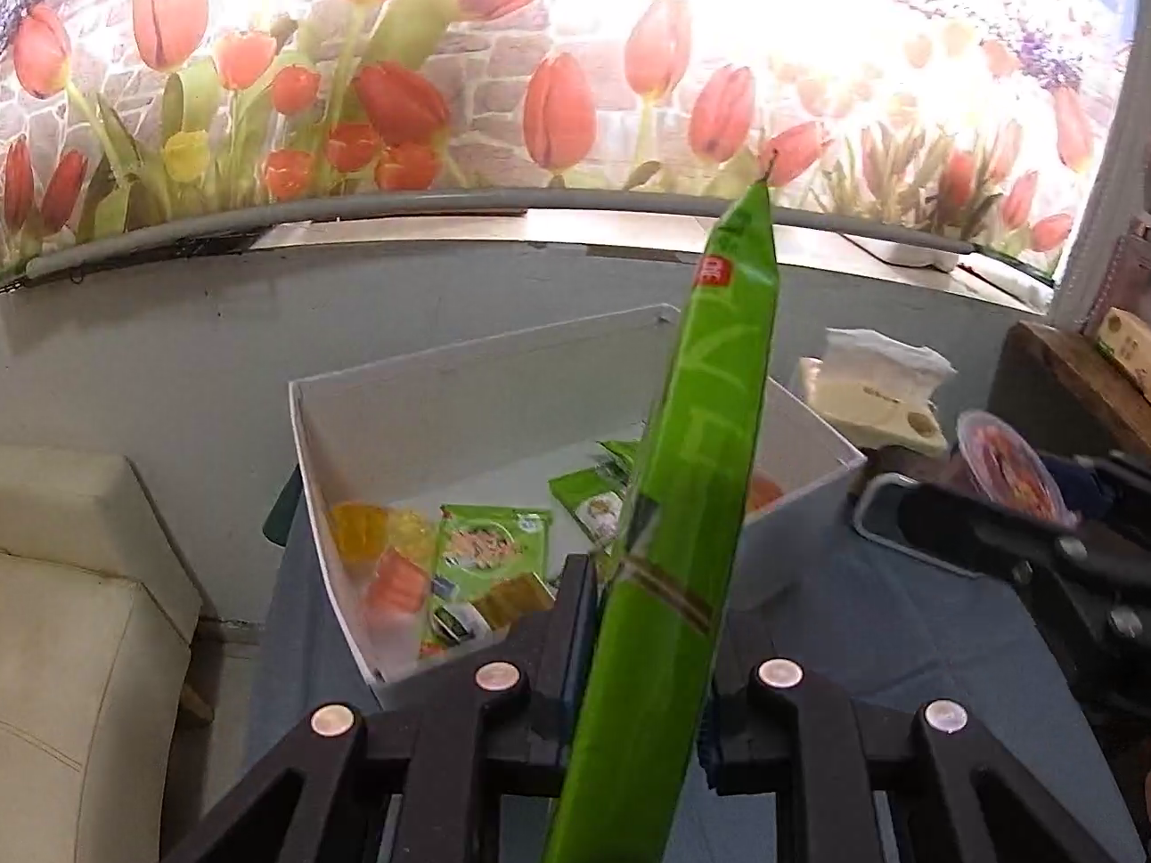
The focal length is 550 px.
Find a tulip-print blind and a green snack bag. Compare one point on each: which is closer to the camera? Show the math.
Tulip-print blind: at (738, 7), depth: about 35.7 cm
Green snack bag: at (683, 510), depth: about 6.6 cm
Depths: 6.6 < 35.7
Answer: green snack bag
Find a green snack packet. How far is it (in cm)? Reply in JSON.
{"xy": [590, 494], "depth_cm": 39.2}
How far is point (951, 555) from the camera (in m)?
0.12
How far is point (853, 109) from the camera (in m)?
0.44
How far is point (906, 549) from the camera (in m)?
0.41
